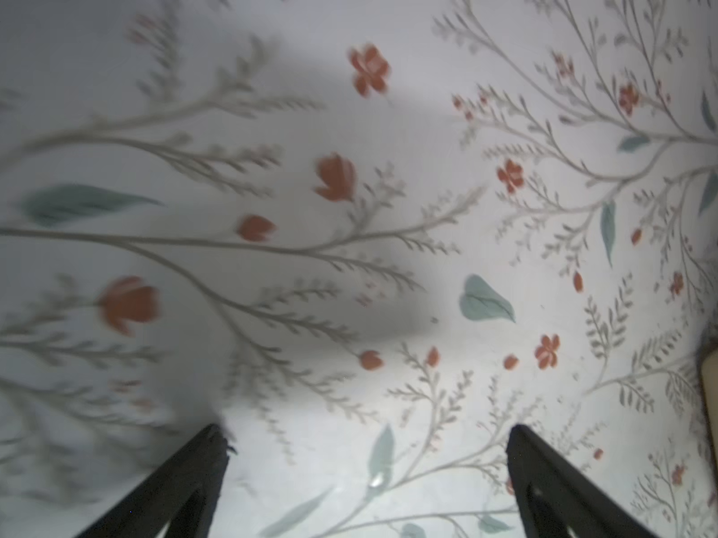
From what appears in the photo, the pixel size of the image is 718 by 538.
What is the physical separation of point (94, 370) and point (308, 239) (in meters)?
0.072

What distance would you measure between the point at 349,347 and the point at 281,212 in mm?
52

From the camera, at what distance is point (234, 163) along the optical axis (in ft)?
0.321

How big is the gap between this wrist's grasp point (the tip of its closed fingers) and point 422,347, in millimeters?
42

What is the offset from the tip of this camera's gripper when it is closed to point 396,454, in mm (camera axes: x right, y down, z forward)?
(13, 20, 26)

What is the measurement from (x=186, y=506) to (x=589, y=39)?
0.238 meters

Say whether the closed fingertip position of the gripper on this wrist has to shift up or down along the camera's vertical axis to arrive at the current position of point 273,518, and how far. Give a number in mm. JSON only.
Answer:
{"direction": "down", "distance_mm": 32}

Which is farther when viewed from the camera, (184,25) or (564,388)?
(564,388)

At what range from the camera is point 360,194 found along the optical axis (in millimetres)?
112

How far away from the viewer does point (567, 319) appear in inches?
5.86

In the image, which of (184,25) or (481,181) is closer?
(184,25)

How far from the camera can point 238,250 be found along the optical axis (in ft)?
0.326

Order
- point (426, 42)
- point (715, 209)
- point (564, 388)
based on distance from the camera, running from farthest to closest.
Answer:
point (715, 209), point (564, 388), point (426, 42)

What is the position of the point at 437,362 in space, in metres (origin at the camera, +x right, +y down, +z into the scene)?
(0.033, 0.037, 0.126)

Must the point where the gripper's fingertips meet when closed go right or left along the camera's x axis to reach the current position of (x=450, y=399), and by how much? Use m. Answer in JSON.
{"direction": "right", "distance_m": 0.037}

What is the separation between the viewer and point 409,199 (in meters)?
0.118

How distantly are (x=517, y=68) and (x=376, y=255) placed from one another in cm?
10.2

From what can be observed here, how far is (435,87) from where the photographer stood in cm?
12.0

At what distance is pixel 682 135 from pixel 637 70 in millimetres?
51

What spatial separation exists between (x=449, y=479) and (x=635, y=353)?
0.425 ft

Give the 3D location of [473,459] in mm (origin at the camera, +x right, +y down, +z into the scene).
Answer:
(51, 80, 134)

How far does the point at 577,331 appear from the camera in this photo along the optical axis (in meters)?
0.152

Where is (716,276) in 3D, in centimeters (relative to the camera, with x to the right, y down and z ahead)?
(23.2, 0.4, 19.1)

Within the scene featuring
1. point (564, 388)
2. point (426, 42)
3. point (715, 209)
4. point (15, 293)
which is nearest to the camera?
point (15, 293)

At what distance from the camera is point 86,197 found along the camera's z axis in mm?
86

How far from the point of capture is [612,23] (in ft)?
0.491
